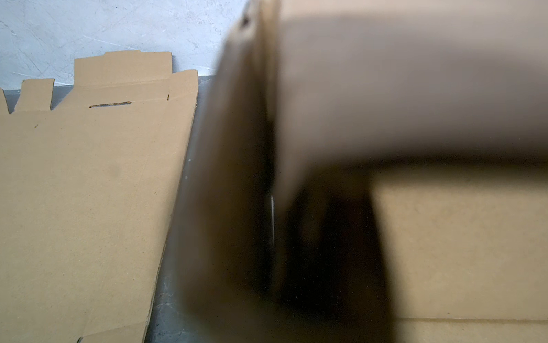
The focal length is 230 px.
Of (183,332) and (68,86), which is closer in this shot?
(183,332)

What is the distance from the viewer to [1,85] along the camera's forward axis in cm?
40.1

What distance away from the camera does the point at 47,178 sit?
0.780ft

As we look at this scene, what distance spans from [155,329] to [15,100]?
1.328ft

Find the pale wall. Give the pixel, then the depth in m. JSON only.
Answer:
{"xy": [52, 15], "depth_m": 0.343}

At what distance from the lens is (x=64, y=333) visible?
0.483 ft

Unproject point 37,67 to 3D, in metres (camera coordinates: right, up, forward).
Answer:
(-0.398, 0.163, 0.386)

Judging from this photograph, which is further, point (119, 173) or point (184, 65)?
point (184, 65)

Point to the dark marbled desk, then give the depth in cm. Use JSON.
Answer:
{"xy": [174, 329], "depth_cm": 14.6}

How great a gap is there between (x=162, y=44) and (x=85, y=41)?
12.0cm

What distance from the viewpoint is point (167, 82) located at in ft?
1.192

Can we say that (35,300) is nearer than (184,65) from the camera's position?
Yes

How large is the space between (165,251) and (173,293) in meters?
0.032

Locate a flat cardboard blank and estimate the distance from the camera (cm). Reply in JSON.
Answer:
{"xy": [52, 204], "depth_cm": 21.5}

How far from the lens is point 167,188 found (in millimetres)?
223

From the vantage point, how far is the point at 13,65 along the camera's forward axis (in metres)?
0.383

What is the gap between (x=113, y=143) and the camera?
0.889 feet

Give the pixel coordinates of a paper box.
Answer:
(445, 78)

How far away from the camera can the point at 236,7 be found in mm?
355

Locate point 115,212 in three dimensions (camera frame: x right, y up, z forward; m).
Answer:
(-0.141, -0.034, 0.206)

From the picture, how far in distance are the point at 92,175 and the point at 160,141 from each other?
0.238ft
